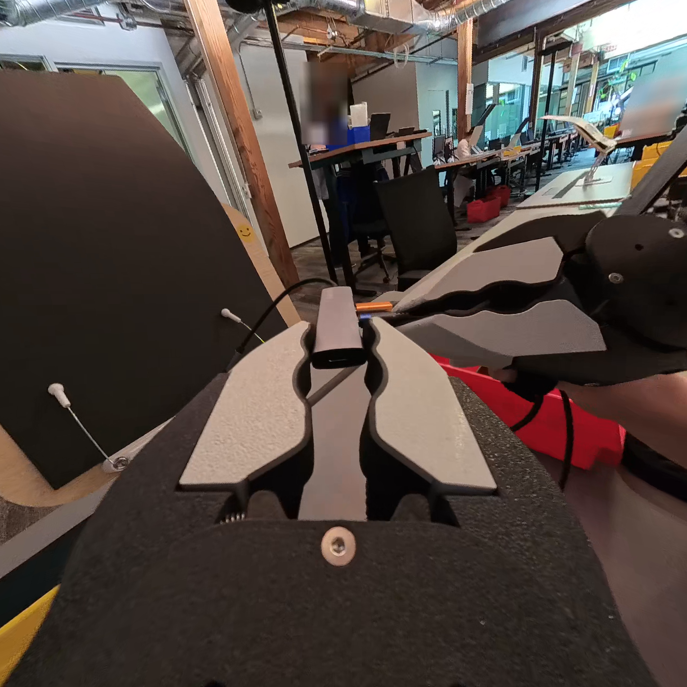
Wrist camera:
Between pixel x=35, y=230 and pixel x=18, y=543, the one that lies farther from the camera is pixel x=18, y=543.
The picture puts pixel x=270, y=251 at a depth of 307 centimeters.
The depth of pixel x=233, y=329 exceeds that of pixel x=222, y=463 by 31 centimeters.
